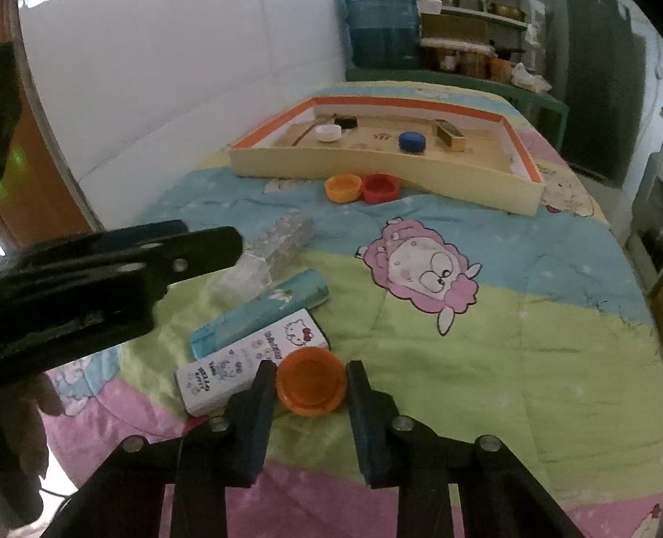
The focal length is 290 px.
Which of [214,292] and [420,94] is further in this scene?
[420,94]

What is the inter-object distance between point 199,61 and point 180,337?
1.254 ft

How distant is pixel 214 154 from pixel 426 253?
1.065 ft

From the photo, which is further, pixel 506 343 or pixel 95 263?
pixel 506 343

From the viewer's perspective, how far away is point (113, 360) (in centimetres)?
14.2

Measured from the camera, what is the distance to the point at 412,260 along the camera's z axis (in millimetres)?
177

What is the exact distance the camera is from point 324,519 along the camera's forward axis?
8.1 cm

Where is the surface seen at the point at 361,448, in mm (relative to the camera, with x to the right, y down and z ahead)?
(10, 53, 74)

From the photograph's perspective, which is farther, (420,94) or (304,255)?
(420,94)

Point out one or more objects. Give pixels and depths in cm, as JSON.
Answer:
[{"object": "orange cap", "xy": [312, 381], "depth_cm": 11.5}]

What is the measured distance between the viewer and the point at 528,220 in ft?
0.650

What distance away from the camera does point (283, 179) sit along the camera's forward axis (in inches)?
10.63

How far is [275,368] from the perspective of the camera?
0.370ft

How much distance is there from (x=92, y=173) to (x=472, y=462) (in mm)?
355

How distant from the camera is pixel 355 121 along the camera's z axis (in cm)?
34.0

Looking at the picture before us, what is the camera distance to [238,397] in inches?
3.51

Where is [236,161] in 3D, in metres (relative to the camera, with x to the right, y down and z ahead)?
(-0.096, -0.115, 0.276)

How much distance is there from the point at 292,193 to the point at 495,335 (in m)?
0.194
